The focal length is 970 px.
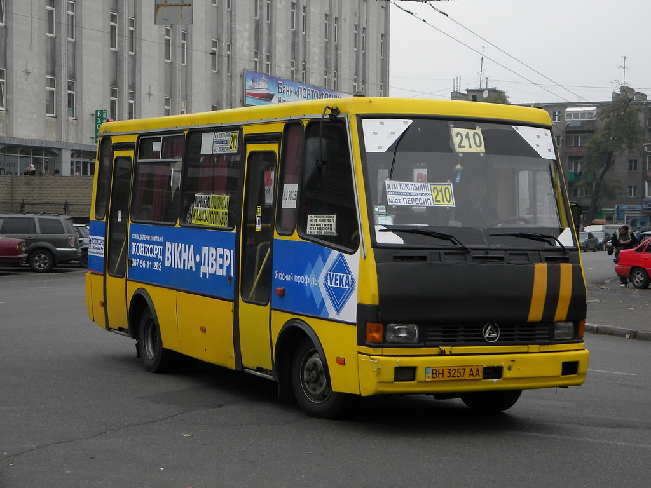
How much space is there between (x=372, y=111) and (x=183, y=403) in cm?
323

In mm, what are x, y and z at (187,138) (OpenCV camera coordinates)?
(-1438, -1106, 10133)

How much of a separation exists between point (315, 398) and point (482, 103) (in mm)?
2778

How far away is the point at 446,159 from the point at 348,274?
4.00 ft

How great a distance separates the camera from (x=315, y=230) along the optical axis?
25.7 feet

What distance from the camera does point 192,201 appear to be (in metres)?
9.94

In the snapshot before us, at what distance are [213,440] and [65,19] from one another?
4596cm

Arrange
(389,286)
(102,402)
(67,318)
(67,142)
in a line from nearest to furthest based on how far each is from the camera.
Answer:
(389,286)
(102,402)
(67,318)
(67,142)

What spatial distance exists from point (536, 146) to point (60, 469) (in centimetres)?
451

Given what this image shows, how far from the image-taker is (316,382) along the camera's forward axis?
788 centimetres

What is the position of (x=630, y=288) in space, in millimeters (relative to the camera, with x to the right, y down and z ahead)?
(8778, 1272, 27922)

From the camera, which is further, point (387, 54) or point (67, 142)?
point (387, 54)

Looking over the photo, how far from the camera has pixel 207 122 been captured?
31.9 ft

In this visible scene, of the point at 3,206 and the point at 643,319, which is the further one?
the point at 3,206

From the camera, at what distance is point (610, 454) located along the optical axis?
675 cm

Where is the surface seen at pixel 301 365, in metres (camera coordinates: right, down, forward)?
(-0.20, 1.00, 8.04)

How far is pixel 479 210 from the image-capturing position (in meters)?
7.55

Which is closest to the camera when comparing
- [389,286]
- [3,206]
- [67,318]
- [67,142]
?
[389,286]

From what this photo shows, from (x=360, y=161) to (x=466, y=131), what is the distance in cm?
97

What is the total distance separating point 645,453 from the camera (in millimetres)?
6809

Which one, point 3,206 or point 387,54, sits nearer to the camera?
point 3,206

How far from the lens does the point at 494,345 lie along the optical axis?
7.32 m

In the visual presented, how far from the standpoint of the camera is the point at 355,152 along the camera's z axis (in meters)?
7.42
